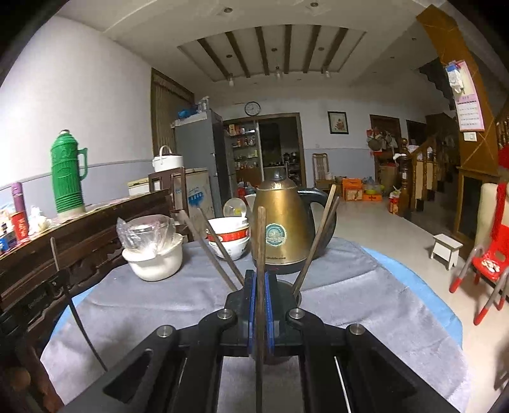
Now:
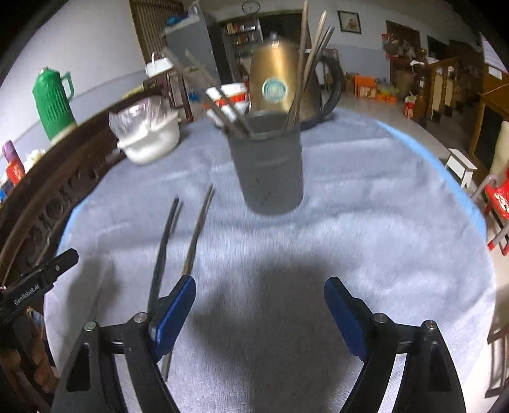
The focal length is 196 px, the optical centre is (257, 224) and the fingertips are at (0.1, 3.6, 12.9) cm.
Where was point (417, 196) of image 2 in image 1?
[399, 326]
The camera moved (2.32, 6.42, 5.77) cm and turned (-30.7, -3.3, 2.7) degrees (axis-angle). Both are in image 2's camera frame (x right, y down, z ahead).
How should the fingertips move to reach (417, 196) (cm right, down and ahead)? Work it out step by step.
In image 1: (399, 326)
Lens distortion: too large to triangulate
Estimated depth ≈ 20.5 cm
Right of the camera ≈ 22.5 cm
Down from the camera ≈ -3.9 cm
Offset = (right, down, depth) - fingertips = (22.5, -3.9, 20.5) - (0.1, 3.6, 12.9) = (22.4, -7.5, 7.6) cm
Between the fingers? no
